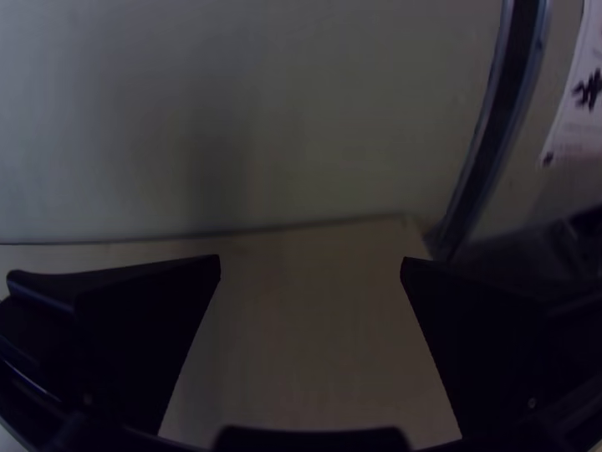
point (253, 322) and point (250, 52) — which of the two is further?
point (253, 322)

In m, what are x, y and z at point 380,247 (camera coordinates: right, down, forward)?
(0.133, 0.038, 0.475)

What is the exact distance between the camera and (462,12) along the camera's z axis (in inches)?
10.42

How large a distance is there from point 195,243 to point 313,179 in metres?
0.236

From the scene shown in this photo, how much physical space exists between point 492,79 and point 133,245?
69.7 centimetres

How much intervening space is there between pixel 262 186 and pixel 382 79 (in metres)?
0.247

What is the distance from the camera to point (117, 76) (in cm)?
29.2

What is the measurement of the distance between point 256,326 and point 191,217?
8.99 inches

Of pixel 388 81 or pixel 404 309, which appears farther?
pixel 404 309

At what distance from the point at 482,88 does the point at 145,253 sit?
0.646 metres

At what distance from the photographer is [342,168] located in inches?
17.65

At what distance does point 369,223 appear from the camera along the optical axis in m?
0.513

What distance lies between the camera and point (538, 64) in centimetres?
29.9

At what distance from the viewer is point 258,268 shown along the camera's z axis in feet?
1.495

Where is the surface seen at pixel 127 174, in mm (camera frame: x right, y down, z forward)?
(-290, -77, 411)

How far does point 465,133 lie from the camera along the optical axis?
0.419m

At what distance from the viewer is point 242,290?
42.9 centimetres

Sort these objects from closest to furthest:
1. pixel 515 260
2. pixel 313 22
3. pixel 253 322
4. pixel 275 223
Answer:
pixel 313 22
pixel 253 322
pixel 275 223
pixel 515 260

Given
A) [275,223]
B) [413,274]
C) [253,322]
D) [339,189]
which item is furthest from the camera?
[275,223]

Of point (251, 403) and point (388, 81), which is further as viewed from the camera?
point (388, 81)

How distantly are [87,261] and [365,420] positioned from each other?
0.543m

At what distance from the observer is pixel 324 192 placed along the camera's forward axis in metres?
0.482

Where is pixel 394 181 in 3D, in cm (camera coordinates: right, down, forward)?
(16.2, -7.6, 47.9)
